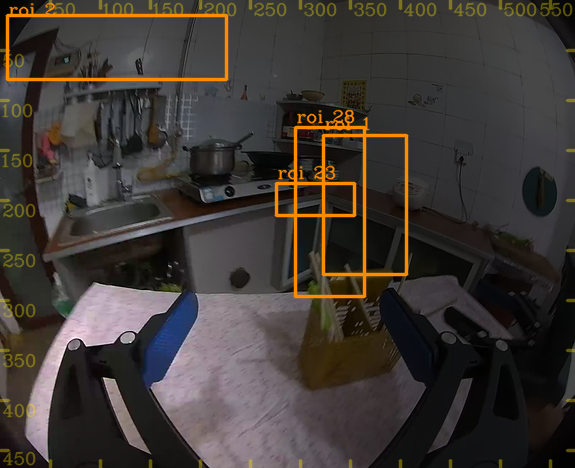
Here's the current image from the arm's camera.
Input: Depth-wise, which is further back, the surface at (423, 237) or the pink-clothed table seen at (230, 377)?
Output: The surface at (423, 237)
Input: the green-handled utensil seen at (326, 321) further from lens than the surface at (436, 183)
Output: Nope
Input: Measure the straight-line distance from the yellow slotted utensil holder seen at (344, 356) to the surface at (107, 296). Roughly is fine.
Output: 49 cm
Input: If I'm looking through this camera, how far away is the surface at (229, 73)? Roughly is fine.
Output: 120 cm
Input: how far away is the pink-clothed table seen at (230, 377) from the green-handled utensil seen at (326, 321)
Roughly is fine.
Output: 17 cm
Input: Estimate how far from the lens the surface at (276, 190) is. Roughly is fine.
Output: 119 cm
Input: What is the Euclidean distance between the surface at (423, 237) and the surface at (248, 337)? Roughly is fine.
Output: 102 cm
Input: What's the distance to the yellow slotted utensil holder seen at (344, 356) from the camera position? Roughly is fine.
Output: 24 cm
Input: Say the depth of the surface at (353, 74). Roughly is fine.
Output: 154 cm
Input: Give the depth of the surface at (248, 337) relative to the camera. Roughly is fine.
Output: 35 cm
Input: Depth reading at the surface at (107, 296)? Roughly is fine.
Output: 36 cm
